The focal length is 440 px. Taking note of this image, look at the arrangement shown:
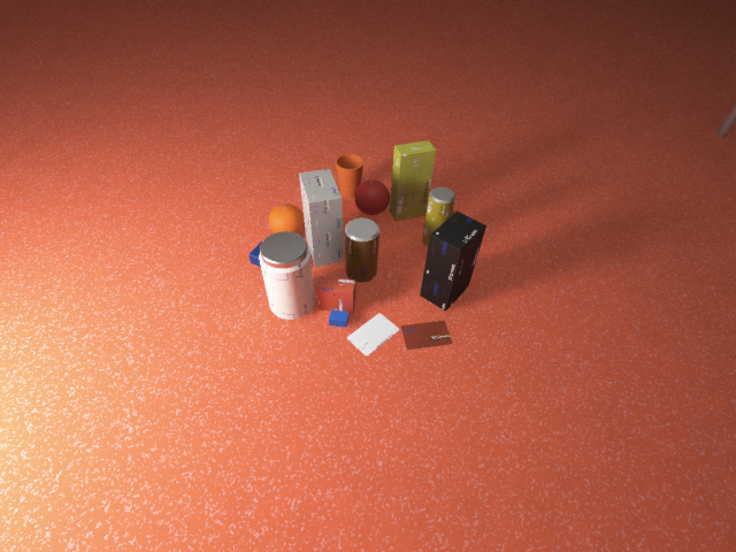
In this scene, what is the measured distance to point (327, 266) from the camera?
0.924 m

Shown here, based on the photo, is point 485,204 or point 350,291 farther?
point 485,204

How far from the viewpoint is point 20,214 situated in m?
1.012

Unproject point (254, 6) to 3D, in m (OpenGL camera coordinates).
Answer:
(-0.532, 1.266, -2.054)

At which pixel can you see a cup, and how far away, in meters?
[349, 176], 1.027 meters

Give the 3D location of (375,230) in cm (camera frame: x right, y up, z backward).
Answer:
(1.4, 8.5, -82.1)

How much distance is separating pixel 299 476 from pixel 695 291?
857 millimetres

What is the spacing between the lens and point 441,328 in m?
0.821

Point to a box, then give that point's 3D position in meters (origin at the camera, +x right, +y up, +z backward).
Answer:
(336, 294), at (-0.058, -0.035, -0.803)

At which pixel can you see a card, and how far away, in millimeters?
(373, 334), 808 millimeters

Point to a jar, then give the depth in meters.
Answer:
[288,274], 0.730 meters

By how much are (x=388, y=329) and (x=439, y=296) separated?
118mm

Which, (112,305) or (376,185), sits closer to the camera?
(112,305)

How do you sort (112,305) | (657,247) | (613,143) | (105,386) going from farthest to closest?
(613,143) → (657,247) → (112,305) → (105,386)

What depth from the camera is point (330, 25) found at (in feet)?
6.240

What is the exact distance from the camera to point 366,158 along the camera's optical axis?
1206 millimetres

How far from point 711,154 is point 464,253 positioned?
3.349 feet

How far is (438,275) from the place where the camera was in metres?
0.801

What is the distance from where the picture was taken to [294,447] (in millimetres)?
664

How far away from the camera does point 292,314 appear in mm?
809

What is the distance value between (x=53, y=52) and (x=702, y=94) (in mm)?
2356
